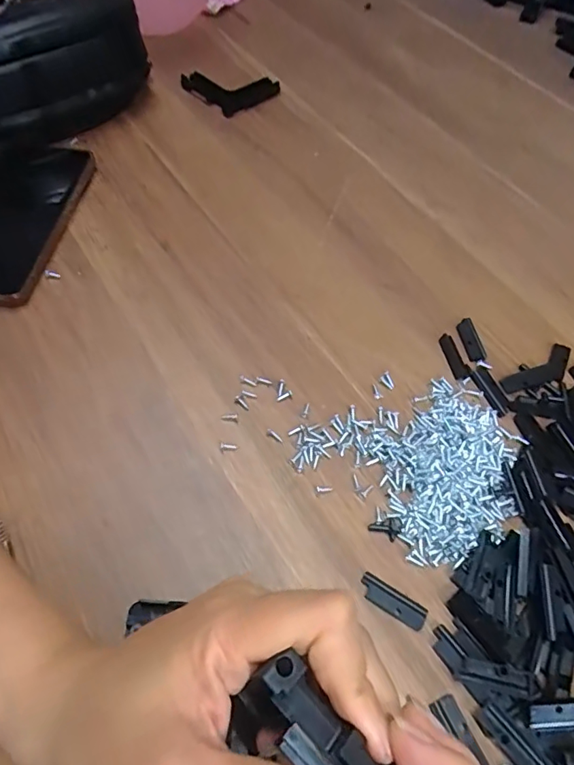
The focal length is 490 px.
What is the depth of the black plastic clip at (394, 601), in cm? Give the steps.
Edge pixels: (360, 581), (425, 622)
Actual size: about 3.9 cm
Size in pixels = sqrt((425 - 360)^2 + (622 - 581)^2) = 77 px
Depth = focal length * actual size / size in pixels = 490 * 3.9 / 77 = 24.8 cm
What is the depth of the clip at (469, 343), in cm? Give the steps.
Edge pixels: (463, 318), (482, 362)
Actual size: about 3.4 cm
Size in pixels = sqrt((482 - 463)^2 + (362 - 318)^2) = 48 px
Depth = focal length * actual size / size in pixels = 490 * 3.4 / 48 = 34.7 cm
